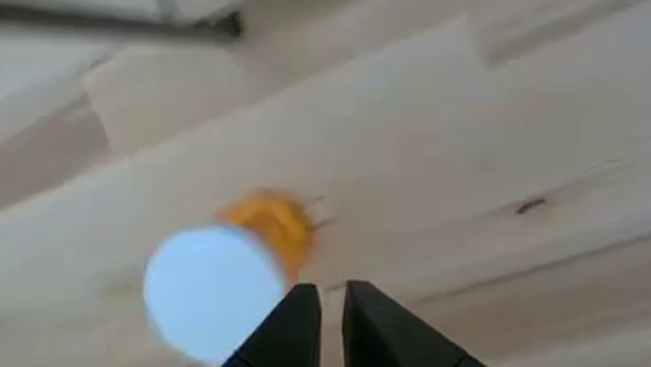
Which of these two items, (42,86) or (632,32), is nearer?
(632,32)

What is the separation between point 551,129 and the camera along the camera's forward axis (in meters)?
0.205

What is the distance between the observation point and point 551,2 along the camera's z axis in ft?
0.644

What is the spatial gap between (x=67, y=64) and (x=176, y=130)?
0.053 metres

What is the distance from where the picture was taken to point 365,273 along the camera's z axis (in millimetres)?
227

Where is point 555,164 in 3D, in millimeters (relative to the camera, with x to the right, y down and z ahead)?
(79, -6, 207)

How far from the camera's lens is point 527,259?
216 mm

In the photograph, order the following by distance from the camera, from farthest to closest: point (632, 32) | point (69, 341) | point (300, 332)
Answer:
point (69, 341) → point (632, 32) → point (300, 332)

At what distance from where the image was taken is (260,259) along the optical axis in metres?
0.159

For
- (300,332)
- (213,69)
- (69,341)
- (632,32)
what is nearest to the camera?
(300,332)

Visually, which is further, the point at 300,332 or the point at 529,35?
the point at 529,35

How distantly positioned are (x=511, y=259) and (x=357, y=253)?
5.7 cm

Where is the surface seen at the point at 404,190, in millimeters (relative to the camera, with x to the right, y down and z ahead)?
(29, 3, 217)

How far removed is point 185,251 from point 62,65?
0.116 meters

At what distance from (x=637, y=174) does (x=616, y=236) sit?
0.023 meters

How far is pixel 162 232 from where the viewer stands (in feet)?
0.778

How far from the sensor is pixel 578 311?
217 millimetres

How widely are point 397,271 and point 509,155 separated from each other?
0.195 feet

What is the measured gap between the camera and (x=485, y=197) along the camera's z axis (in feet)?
0.700

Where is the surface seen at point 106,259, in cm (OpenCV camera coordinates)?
(-9.7, 3.3, 24.4)

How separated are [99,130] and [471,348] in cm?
17.4

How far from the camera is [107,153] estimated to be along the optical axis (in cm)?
23.3

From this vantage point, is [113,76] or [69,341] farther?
[69,341]
